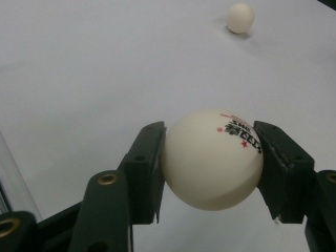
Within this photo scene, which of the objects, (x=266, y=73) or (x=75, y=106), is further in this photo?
(x=266, y=73)

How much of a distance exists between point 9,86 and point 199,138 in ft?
0.72

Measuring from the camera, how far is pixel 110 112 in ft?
0.71

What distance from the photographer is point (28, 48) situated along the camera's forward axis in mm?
251

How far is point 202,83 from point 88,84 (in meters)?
0.12

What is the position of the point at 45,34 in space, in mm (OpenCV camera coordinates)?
(-137, -104, 269)

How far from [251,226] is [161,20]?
0.921 feet

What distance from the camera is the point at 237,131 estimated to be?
68mm

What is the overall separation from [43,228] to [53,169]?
128mm

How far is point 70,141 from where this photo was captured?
195 mm

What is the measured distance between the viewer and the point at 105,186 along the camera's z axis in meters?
0.07

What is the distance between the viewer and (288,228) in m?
0.17

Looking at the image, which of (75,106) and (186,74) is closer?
(75,106)

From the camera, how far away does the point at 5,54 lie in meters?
0.24

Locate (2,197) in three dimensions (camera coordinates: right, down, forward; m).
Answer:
(-0.111, 0.049, 0.163)

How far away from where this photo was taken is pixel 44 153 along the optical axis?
18.6cm

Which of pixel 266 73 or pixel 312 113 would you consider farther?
pixel 266 73
